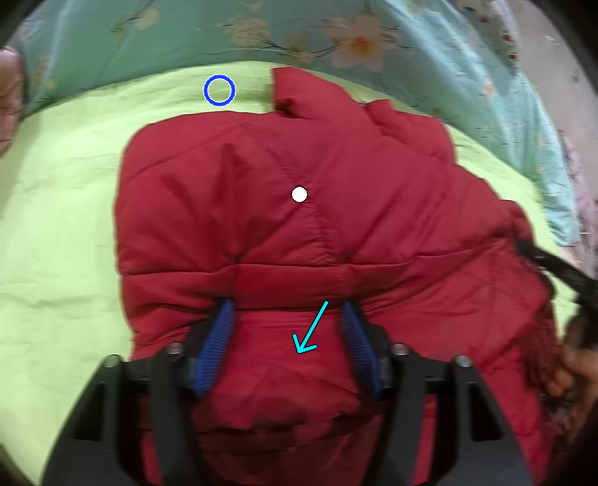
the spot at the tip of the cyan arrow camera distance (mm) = 100
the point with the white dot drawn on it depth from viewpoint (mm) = 106
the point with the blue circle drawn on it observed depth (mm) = 246
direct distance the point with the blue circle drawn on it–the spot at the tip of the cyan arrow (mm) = 311
